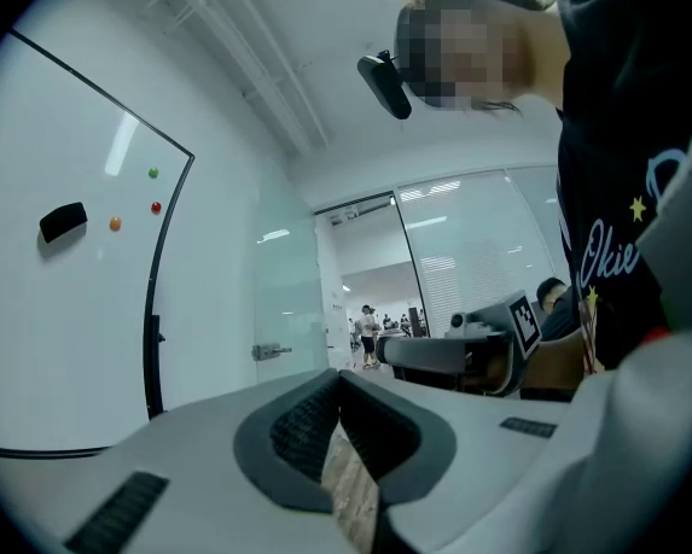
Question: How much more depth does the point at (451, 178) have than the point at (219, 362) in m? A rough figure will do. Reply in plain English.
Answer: The depth gap between the point at (219, 362) and the farther point at (451, 178) is 0.7 meters.

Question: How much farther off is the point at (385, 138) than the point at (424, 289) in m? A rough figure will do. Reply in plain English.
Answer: In this image, the point at (385, 138) is behind the point at (424, 289) by roughly 0.5 meters.

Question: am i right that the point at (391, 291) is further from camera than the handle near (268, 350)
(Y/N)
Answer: Y

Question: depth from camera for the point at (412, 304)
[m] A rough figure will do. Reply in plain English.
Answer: In camera coordinates, the point at (412, 304) has a depth of 3.3 meters.

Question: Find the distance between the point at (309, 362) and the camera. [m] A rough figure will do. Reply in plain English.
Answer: In camera coordinates, the point at (309, 362) has a depth of 1.1 meters.

